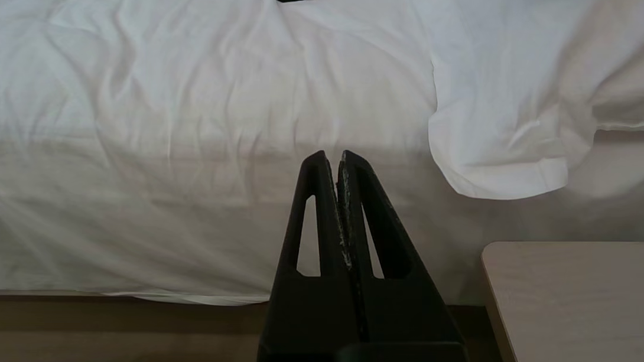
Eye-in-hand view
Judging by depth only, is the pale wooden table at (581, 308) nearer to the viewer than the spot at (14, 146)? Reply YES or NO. YES
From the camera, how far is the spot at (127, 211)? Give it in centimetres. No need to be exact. 36 centimetres
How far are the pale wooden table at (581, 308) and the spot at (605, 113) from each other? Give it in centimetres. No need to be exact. 14 centimetres
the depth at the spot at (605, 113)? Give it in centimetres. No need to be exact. 27 centimetres
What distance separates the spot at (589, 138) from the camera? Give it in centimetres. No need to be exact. 27 centimetres
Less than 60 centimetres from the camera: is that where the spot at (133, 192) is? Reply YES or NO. YES
